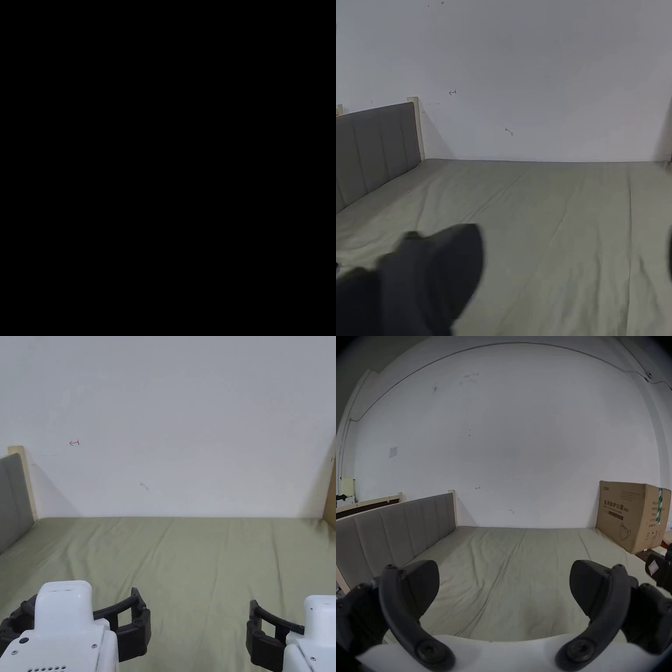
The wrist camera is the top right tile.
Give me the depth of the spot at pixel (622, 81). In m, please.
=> The depth is 0.940m.
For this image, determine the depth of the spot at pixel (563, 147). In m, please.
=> 1.159m, roughly.
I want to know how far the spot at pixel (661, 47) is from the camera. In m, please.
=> 0.798m from the camera.
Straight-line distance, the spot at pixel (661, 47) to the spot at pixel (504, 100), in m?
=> About 0.904m apart.
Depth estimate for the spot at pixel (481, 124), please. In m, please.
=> Roughly 1.242m from the viewpoint.
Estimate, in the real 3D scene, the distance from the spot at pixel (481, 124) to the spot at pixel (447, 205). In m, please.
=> Estimated: 0.569m.
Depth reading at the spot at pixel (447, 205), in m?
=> Roughly 0.826m.
